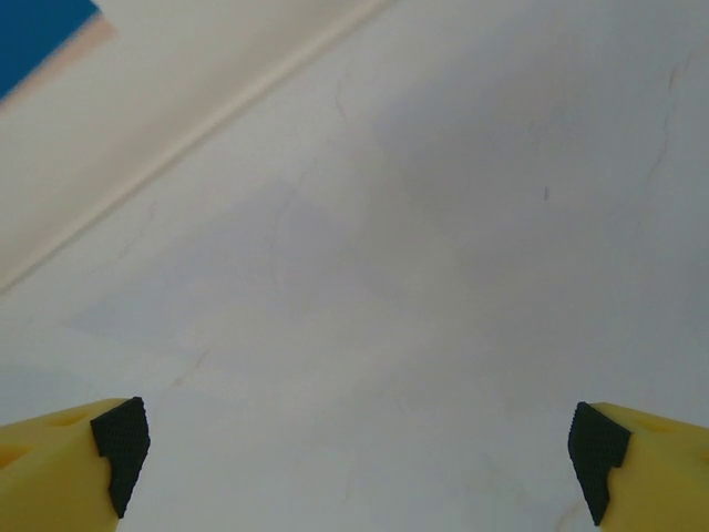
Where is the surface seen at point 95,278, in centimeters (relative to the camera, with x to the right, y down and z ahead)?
(-26.0, 1.3, 43.9)

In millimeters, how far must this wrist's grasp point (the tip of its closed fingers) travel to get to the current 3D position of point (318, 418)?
187

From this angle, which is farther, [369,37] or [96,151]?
[96,151]

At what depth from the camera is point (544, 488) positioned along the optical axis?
20.2cm

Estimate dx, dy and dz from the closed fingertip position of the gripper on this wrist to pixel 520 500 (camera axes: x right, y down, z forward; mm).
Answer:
(78, 78, 111)

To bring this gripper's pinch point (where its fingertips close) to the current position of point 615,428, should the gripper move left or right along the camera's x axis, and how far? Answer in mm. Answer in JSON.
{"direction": "right", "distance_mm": 47}

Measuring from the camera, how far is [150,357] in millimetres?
358

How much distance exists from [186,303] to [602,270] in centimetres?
30.3

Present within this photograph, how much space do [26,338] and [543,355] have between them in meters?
0.50

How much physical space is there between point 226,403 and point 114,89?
311 millimetres

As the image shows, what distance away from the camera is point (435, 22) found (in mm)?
356

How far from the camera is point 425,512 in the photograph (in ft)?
0.73

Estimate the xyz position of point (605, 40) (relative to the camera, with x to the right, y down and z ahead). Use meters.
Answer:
(0.163, -0.145, 0.278)

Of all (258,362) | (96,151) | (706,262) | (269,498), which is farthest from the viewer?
(96,151)

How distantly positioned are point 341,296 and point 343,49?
0.792ft

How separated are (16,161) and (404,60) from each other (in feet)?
1.27

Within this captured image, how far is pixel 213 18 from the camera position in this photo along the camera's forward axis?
0.38 meters

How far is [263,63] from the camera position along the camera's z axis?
0.43 meters

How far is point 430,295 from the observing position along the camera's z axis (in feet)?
0.87

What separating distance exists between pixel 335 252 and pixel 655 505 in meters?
0.26

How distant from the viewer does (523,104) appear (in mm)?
288

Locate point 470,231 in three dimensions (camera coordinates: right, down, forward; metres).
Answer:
(0.073, -0.022, 0.271)

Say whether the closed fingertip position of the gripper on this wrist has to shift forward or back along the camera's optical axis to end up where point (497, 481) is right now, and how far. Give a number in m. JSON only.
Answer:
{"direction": "forward", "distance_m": 0.118}

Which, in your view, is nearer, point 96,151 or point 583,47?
point 583,47

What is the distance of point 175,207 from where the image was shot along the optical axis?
1.383 feet

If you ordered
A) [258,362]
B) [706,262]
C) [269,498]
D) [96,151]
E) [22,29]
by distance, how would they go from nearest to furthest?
[706,262] → [269,498] → [258,362] → [22,29] → [96,151]
